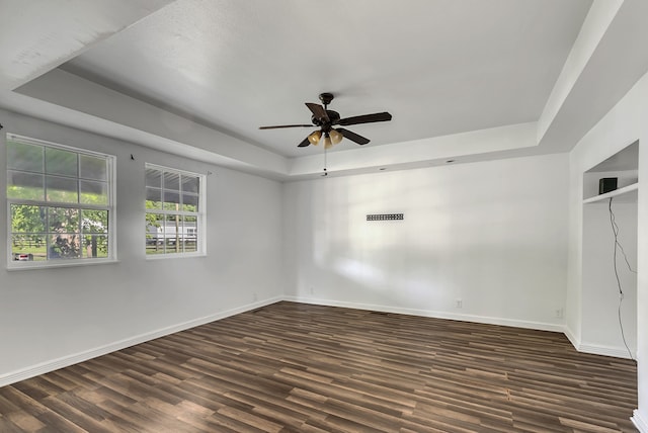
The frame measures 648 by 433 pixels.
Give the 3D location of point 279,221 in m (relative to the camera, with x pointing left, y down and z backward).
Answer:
(0.96, 0.10, -6.59)

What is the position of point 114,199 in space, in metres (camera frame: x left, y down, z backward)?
(2.59, -0.21, -3.75)

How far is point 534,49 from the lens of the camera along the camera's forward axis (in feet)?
7.91

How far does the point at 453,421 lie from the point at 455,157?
352 centimetres

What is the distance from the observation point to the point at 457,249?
5004 millimetres

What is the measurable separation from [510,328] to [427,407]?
285 cm

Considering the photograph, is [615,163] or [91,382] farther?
[615,163]

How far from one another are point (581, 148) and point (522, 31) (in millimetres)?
2450

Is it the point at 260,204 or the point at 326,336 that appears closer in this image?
the point at 326,336

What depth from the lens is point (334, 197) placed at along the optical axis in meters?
6.10

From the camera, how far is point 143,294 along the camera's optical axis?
4.02 meters

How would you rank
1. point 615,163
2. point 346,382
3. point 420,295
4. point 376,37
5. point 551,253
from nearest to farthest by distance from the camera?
point 376,37 → point 346,382 → point 615,163 → point 551,253 → point 420,295

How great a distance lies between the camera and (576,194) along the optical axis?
4.01 meters

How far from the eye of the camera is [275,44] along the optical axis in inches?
93.0

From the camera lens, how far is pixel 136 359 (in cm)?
342

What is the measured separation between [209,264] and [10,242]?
2.40 meters

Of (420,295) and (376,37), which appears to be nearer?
(376,37)

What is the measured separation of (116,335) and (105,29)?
3.44 meters

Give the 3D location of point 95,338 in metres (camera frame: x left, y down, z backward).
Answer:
(2.64, 1.41, -3.50)

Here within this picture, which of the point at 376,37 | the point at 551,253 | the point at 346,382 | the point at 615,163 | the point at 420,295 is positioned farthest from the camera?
the point at 420,295

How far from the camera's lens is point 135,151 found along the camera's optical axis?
13.0 feet

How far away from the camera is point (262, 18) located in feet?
6.81

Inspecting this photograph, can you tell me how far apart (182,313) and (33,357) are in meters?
1.69
